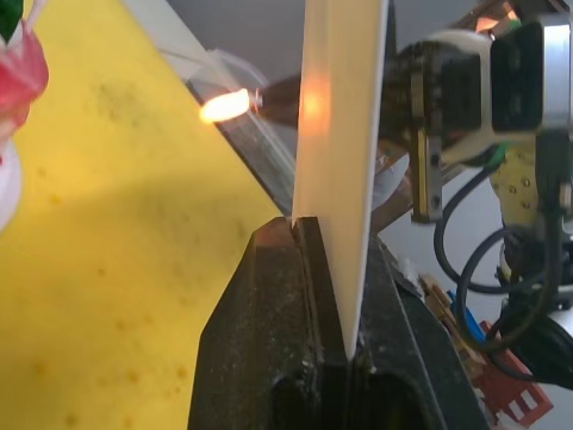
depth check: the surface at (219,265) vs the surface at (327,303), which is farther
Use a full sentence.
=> From the camera's viewpoint, the farther of the surface at (219,265) and the surface at (327,303) is the surface at (219,265).
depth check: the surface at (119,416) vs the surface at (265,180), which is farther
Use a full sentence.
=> From the camera's viewpoint, the farther of the surface at (119,416) and the surface at (265,180) is the surface at (265,180).
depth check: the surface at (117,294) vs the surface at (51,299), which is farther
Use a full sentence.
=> From the camera's viewpoint, the farther of the surface at (117,294) and the surface at (51,299) is the surface at (117,294).
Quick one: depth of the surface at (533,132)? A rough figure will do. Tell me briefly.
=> The depth of the surface at (533,132) is 21 centimeters.
